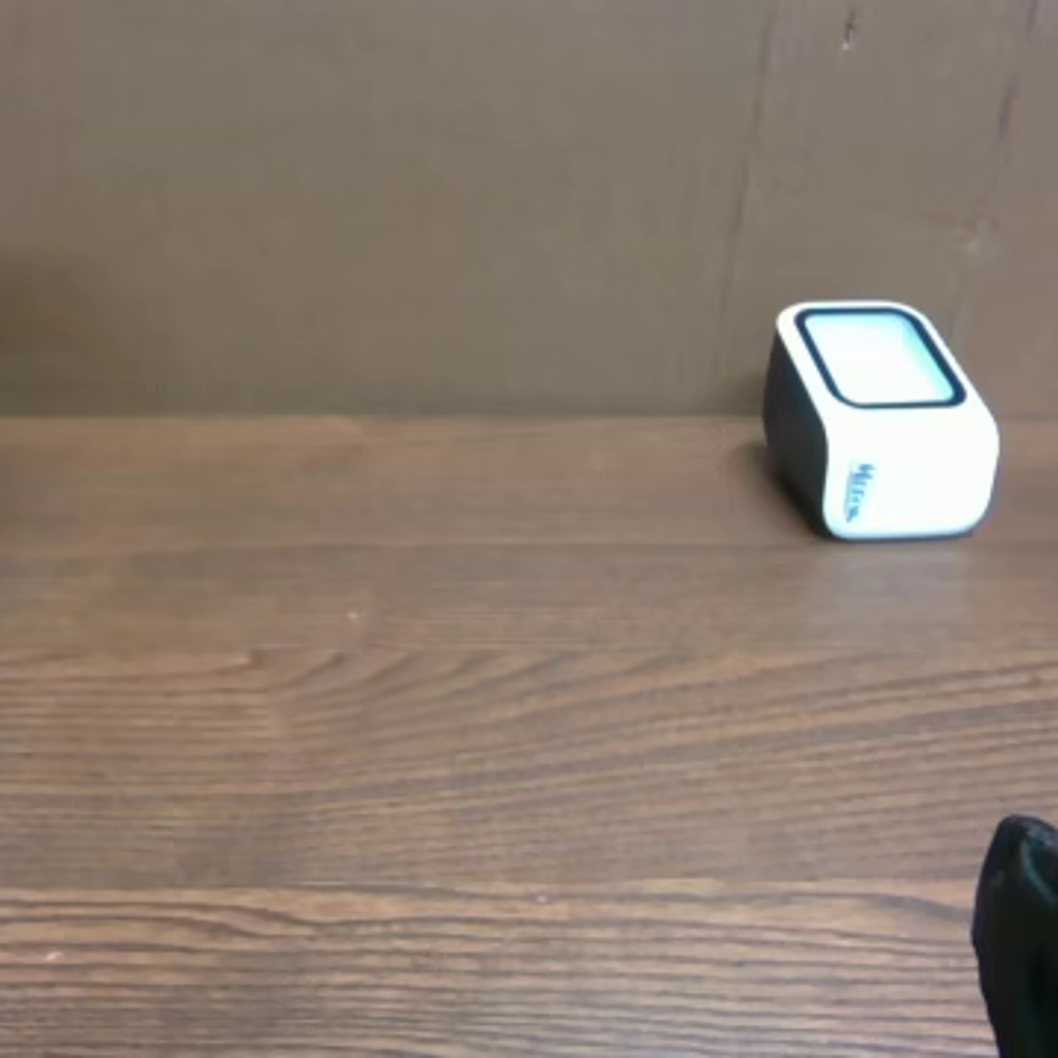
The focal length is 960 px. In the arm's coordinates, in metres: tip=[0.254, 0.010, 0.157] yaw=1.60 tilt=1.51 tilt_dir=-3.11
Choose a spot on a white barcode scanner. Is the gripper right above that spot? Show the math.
White barcode scanner: pixel (877, 415)
Going straight down, the gripper lands: below the picture
Gap right in the picture ≈ 0.202 m
Gap up in the picture ≈ 0.358 m
Picture right, in the arm's axes = (cos(yaw), sin(yaw)) = (cos(1.60), sin(1.60)) = (-0.029, 1.000)
Picture up, in the arm's axes = (-sin(yaw), cos(yaw)) = (-1.000, -0.029)
Move = gap right × picture right + gap up × picture up = 0.202 × (-0.029, 1.000) + 0.358 × (-1.000, -0.029) = (-0.364, 0.192) m
Target = tip + move = (0.254, 0.010) + (-0.364, 0.192) = (-0.110, 0.202) m
Length of the move = √((-0.364)² + 0.192²) = 0.412 m
Lined up (within 0.02 m)? 0.412 ≥ 0.02, so no
